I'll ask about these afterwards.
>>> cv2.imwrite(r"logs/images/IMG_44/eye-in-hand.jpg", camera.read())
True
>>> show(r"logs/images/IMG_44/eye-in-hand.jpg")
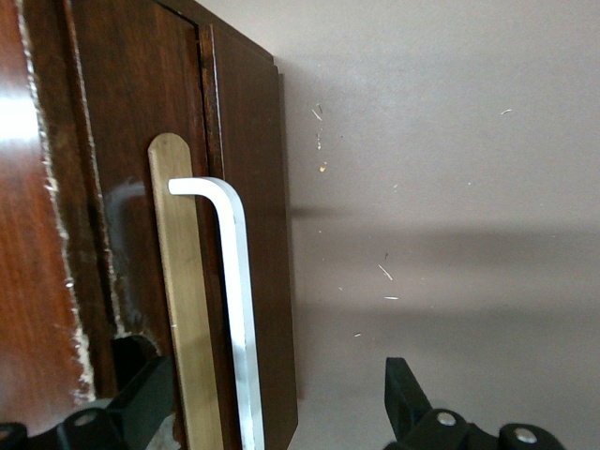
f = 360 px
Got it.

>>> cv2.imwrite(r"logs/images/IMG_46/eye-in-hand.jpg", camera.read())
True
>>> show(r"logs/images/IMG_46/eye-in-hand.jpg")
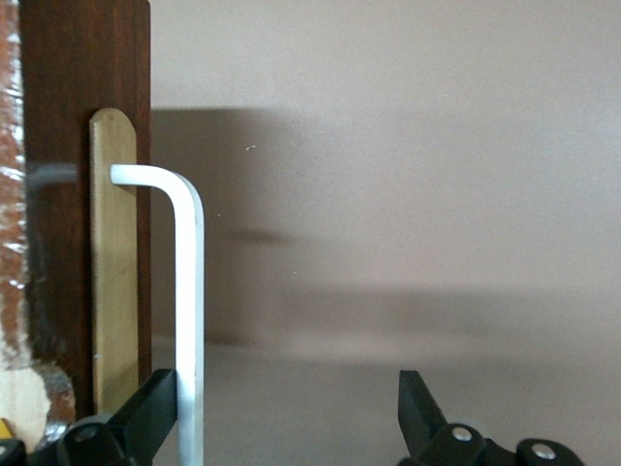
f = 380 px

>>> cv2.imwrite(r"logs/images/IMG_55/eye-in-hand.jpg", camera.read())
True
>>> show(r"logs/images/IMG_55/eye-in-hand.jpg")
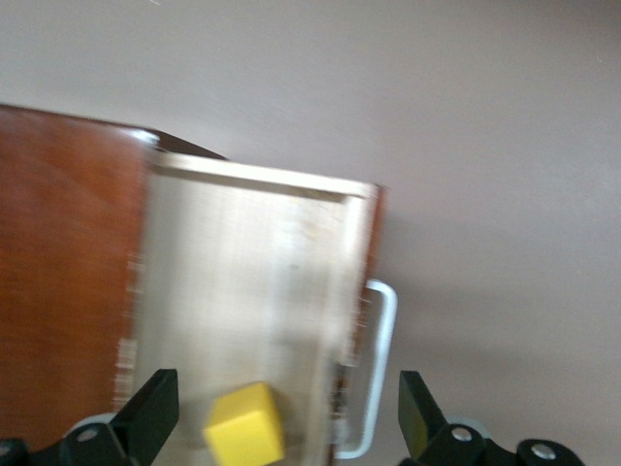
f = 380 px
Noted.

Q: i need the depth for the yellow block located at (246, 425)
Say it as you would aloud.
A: thirty-one centimetres
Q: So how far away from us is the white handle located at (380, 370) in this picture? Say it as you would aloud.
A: thirty-three centimetres
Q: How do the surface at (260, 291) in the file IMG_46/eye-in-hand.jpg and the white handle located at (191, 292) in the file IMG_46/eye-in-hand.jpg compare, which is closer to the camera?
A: the white handle located at (191, 292) in the file IMG_46/eye-in-hand.jpg
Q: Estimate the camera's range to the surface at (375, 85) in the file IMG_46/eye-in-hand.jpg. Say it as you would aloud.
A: twenty-seven centimetres
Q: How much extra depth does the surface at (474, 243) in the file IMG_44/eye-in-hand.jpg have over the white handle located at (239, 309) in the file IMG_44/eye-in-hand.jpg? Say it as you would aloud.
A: eleven centimetres
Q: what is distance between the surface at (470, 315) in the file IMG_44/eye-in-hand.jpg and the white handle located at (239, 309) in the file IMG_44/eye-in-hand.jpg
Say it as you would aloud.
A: twenty-one centimetres
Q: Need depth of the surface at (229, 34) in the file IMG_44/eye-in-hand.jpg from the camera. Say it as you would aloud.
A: twenty-two centimetres
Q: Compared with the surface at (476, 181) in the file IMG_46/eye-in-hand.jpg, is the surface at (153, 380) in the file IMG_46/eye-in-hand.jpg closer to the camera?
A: yes
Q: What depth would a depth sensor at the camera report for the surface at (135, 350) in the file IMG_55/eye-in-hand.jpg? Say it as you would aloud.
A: twenty-seven centimetres
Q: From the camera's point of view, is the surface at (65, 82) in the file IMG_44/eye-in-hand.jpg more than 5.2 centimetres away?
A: yes
